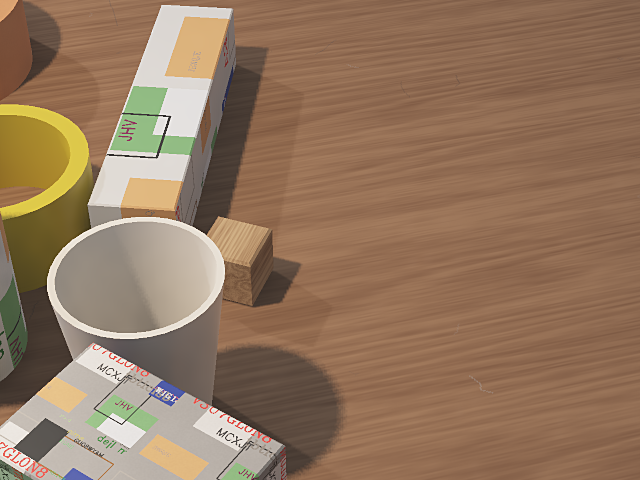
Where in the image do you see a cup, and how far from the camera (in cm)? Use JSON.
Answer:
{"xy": [144, 296], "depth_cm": 54.5}

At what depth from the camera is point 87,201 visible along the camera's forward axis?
62.1 centimetres

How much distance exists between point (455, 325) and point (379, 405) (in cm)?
6.3

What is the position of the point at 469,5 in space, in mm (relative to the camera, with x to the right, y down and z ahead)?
(98, -154, 815)

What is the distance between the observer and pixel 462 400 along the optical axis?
56.3 cm

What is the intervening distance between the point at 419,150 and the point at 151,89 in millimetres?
153

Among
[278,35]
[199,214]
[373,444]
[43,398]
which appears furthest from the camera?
[278,35]

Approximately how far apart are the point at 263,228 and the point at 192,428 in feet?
0.621

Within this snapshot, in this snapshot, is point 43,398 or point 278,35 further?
point 278,35

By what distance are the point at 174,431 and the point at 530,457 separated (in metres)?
0.180

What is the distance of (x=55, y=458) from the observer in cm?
42.3

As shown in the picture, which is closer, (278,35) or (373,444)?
(373,444)

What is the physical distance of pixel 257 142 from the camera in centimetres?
70.5

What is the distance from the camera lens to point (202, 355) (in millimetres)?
503

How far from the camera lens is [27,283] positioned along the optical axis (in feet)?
2.008

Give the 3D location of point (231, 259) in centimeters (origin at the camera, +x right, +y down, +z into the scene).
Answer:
(-4.2, 0.9, 59.1)

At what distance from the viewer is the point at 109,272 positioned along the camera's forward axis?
53.2cm

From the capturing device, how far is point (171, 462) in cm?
42.2

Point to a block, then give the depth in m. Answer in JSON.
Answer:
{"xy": [243, 258], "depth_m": 0.591}
